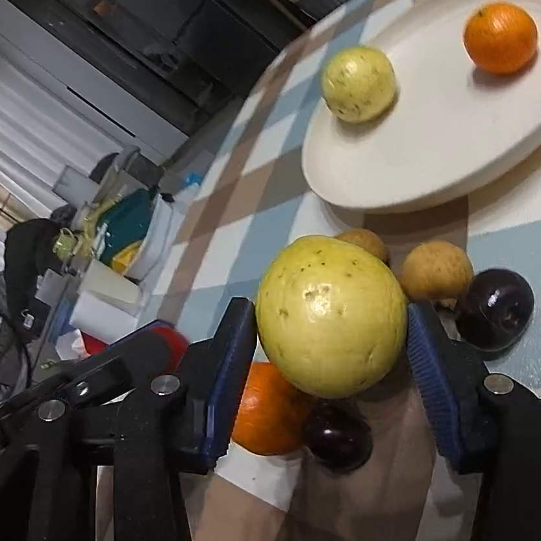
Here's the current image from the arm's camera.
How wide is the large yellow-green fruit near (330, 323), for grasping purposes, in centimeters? Approximately 4.8 centimeters
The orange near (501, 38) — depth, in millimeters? Approximately 170 millimeters
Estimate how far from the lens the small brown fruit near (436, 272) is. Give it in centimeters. Approximately 13.4 centimeters
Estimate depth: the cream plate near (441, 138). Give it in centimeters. Approximately 20.5 centimeters
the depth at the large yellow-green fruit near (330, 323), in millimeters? Approximately 105 millimeters
